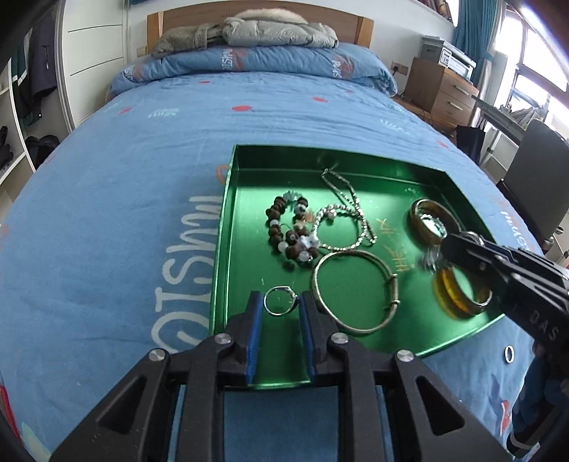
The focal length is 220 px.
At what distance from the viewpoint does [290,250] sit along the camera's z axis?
15.6 centimetres

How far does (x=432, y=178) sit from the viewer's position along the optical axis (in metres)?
0.256

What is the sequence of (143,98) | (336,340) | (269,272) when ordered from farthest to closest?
(143,98) → (269,272) → (336,340)

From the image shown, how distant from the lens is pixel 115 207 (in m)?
0.187

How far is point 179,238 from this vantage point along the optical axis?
0.169 m

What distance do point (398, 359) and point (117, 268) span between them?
7.83 inches

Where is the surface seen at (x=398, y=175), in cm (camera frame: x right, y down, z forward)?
(15.7, -8.5, 25.3)

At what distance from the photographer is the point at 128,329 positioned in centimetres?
11.7

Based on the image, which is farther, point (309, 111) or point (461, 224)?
point (309, 111)

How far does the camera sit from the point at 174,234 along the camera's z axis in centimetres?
17.2

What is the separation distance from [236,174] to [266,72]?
91.6 centimetres

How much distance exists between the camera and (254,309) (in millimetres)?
102

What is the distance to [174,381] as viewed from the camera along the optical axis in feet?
0.207

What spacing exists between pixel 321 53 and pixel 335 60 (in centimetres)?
8.2

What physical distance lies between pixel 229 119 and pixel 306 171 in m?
0.211

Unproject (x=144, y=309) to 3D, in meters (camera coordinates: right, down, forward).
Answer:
(-0.098, 0.050, 0.128)

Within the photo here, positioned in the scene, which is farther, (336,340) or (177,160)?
(177,160)

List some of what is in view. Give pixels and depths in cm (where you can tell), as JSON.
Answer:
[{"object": "thin silver ring", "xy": [278, 301]}, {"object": "gold bangle", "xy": [355, 291]}, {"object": "green tray", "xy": [228, 213]}, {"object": "chair", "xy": [536, 178]}, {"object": "wooden dresser", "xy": [440, 91], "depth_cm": 97.5}, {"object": "bead bracelet", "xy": [288, 231]}]
